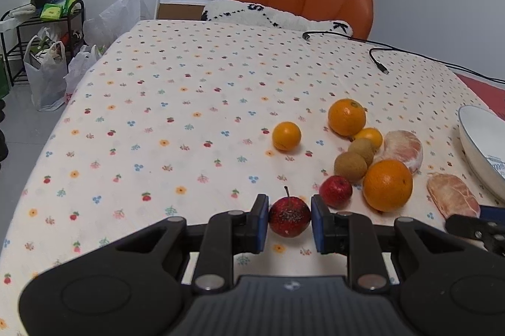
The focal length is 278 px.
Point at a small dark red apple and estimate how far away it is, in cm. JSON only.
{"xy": [288, 216], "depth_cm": 14.1}
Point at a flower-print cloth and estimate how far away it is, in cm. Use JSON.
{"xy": [164, 110], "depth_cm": 24.4}
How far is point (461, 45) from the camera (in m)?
1.053
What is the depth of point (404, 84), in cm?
44.2
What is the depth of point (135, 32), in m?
0.369
